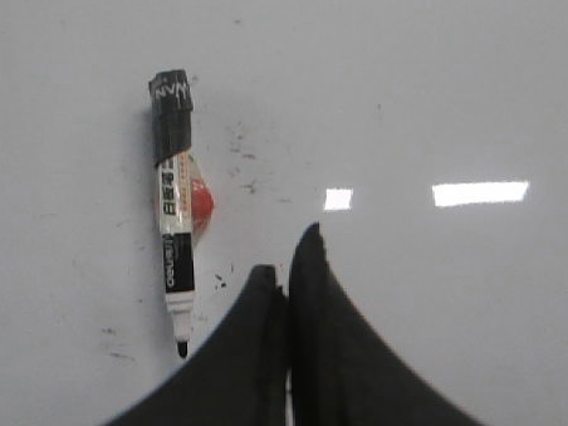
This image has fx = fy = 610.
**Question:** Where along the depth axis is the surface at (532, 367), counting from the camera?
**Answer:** In this image, the depth of the surface at (532, 367) is roughly 32.4 cm.

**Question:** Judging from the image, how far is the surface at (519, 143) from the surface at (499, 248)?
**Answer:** The surface at (519, 143) and the surface at (499, 248) are 5.7 cm apart.

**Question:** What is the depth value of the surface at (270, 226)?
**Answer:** Looking through the camera, the surface at (270, 226) is about 33.1 cm away.

